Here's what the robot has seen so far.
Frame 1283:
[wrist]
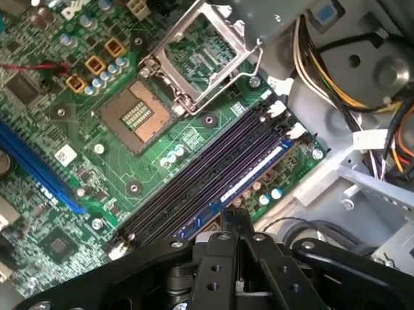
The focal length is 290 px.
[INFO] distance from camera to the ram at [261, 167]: 19 cm
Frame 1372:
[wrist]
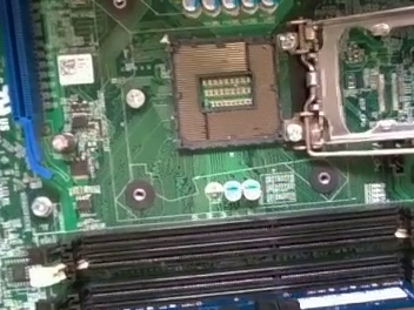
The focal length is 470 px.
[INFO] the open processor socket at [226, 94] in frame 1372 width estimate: 4 cm
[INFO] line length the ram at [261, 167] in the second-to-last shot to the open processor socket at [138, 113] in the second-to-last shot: 9 cm
